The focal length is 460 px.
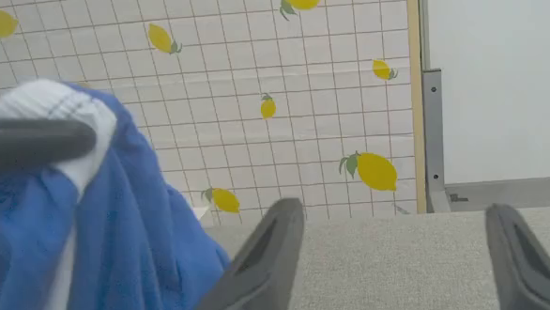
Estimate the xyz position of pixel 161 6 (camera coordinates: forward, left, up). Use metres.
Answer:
(0.927, 0.202, 0.275)

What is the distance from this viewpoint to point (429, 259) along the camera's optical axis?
0.362 meters

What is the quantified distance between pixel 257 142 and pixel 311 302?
2.167 ft

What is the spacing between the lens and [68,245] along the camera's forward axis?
0.158 meters

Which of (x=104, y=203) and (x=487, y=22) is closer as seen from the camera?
(x=104, y=203)

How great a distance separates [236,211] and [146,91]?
0.306m

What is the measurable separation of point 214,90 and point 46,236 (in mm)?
830

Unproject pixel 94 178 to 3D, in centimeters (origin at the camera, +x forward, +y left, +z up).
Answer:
(16.8, 5.8, -0.8)

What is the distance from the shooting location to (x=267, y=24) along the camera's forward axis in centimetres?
89.1

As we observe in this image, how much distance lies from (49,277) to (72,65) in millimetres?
944

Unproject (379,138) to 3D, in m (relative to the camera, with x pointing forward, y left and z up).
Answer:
(0.914, -0.210, 0.034)

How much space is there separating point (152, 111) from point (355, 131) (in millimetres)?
412

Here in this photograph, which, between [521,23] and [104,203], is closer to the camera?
[104,203]

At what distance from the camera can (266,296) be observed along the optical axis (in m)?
0.085

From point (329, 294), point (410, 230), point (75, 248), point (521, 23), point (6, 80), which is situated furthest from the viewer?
point (6, 80)

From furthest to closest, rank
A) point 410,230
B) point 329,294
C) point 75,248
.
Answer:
point 410,230, point 329,294, point 75,248

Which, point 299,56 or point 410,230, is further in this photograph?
point 299,56

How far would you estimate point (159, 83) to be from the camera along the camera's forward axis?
0.985 m

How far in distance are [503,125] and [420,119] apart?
25.5 cm

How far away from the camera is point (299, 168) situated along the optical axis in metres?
0.981

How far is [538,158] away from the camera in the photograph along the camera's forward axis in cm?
98.9

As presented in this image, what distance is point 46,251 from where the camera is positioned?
5.78 inches

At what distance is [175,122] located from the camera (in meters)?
1.011
